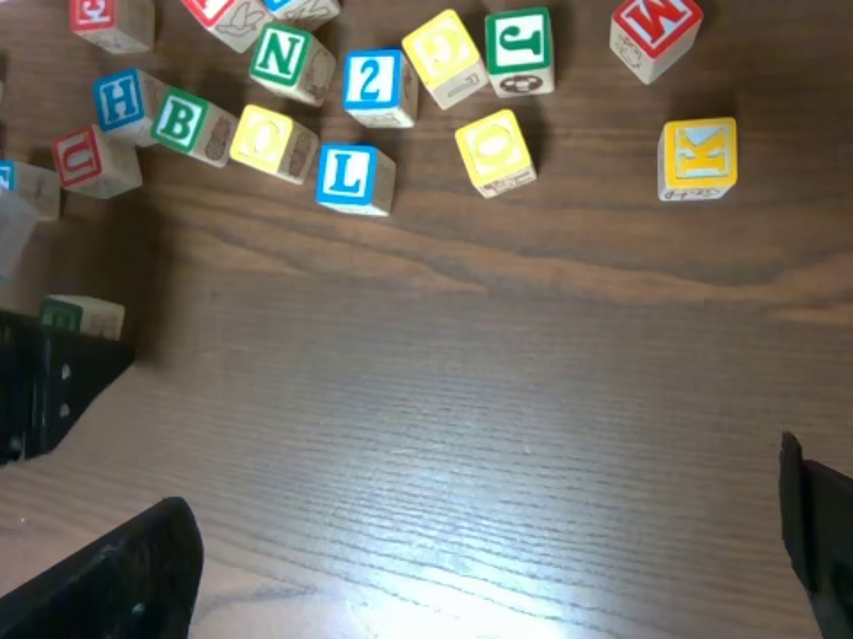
If the arm picks up the yellow cube at (699, 141) and sets it down on the yellow block at (260, 141), is its sideways motion in the image leftward?
=> yes
If a tool sweeps the yellow block at (260, 141) rightward in the camera image, does the yellow block at (260, 141) get closer to the yellow cube at (699, 141)?
=> yes
